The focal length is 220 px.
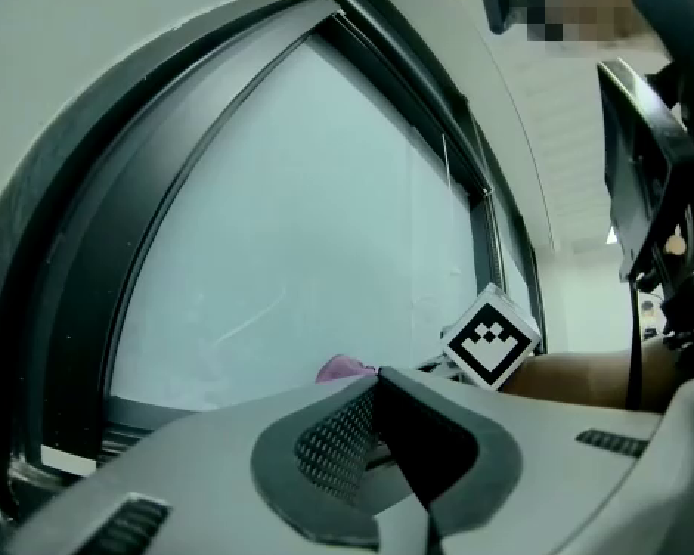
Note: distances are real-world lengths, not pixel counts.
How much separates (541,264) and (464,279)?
8.372 ft

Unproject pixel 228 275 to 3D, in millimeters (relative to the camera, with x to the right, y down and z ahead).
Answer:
(-121, -1, 216)

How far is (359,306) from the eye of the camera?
331 mm

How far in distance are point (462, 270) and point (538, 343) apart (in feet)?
1.733

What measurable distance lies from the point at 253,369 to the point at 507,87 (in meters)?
1.780

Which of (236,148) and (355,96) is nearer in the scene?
(236,148)

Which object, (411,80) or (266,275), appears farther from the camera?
(411,80)

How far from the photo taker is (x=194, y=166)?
0.640ft

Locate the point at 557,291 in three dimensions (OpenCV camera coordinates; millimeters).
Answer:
(2456, 200, 1958)

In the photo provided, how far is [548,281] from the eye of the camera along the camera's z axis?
2055mm

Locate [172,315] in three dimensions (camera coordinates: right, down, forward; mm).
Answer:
(-157, 35, 177)

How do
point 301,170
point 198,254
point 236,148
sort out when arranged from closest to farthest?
point 198,254 → point 236,148 → point 301,170

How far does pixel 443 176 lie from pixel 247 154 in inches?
24.23

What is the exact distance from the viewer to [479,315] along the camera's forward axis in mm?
170

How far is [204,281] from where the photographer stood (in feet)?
0.656

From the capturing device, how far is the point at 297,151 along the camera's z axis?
28.7 centimetres

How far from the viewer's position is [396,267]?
40.4cm

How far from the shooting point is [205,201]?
207 millimetres

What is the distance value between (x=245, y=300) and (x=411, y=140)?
567 mm

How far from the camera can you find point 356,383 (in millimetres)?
99

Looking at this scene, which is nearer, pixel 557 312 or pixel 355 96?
pixel 355 96

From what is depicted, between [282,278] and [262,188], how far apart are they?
0.110 meters

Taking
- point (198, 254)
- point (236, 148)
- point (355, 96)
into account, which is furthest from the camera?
point (355, 96)
